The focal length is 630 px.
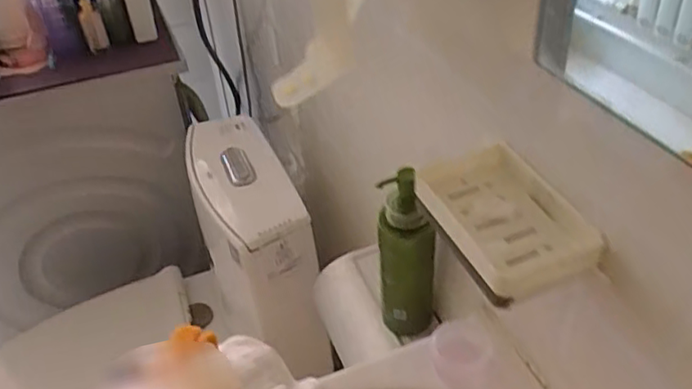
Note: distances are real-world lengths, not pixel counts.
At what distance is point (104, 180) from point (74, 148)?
4.09 inches

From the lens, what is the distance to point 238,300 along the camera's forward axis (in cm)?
144.2

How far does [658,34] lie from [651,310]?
196.9 cm

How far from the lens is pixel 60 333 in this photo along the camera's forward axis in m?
1.38

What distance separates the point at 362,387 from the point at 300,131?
4.337 feet

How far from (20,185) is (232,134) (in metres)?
0.45

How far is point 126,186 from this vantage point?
133.6cm

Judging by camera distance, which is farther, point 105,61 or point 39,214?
point 39,214

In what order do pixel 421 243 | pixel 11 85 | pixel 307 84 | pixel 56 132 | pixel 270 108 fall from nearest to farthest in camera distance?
pixel 307 84, pixel 421 243, pixel 11 85, pixel 56 132, pixel 270 108

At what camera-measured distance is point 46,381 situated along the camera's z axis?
1405mm

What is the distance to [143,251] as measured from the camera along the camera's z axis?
1384mm

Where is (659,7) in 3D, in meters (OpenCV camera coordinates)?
(1.122, -0.668, 2.253)

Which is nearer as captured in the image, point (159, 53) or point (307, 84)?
point (307, 84)

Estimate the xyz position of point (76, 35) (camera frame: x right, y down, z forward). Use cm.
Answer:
(-49.1, -29.0, 114.7)

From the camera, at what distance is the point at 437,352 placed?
626 mm

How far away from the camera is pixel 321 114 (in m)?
1.78

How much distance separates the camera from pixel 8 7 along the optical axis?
104.7 centimetres

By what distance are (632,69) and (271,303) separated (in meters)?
1.77

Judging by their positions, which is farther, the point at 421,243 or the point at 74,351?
the point at 74,351

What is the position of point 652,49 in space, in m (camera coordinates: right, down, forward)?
(1.054, -0.500, 2.169)

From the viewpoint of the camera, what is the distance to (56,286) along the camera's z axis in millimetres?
1344

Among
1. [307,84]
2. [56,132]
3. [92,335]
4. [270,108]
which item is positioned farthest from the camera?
[270,108]

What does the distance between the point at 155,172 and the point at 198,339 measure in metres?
0.83
